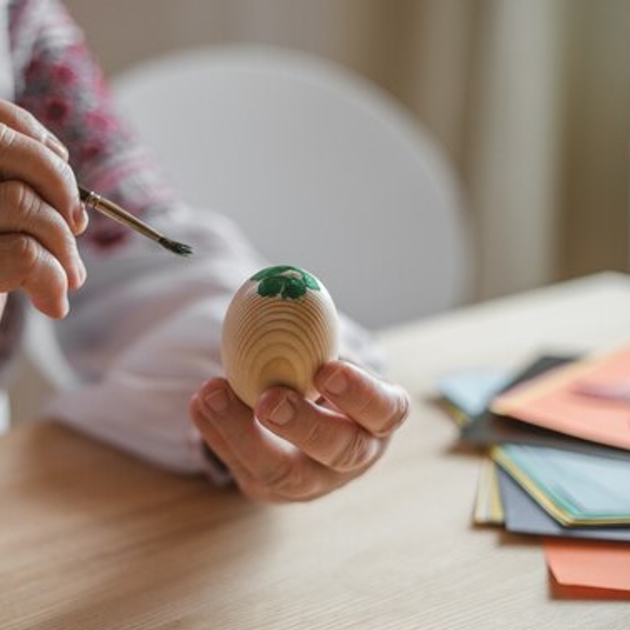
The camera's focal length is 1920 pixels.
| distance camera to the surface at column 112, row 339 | 106 centimeters |
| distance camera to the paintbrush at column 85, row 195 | 75 centimeters |
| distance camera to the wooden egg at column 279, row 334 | 75 centimeters |
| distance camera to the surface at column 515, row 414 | 94 centimeters |
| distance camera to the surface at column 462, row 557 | 81 centimeters |
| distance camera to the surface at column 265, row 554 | 82 centimeters |
